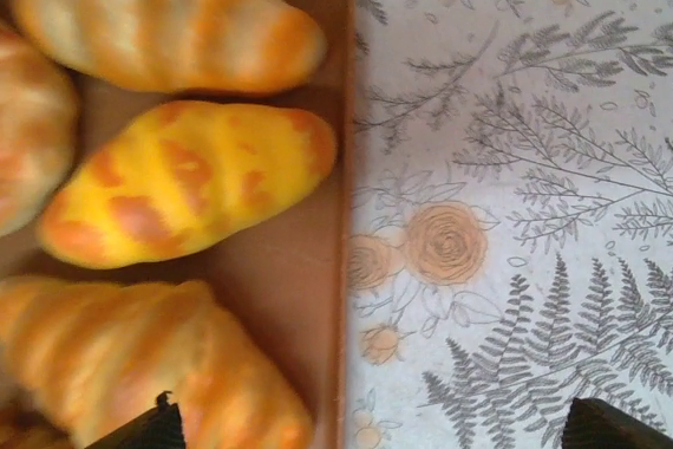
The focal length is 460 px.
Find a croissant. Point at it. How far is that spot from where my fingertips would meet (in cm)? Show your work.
Where the fingertips would meet: at (376, 425), depth ≈ 9.6 cm
Croissant: at (141, 362), depth ≈ 16.5 cm
Forward = object depth - fingertip depth = 16.5 - 9.6 = 6.9 cm
Right of the fingertips ≈ -8.3 cm
Down from the fingertips ≈ 0.1 cm
Straight-line distance = √(forward² + right² + down²) = √(6.9² + (-8.3)² + 0.1²) = 10.8 cm
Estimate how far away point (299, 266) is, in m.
0.215
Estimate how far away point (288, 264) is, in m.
0.215
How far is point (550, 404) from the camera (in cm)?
21.6
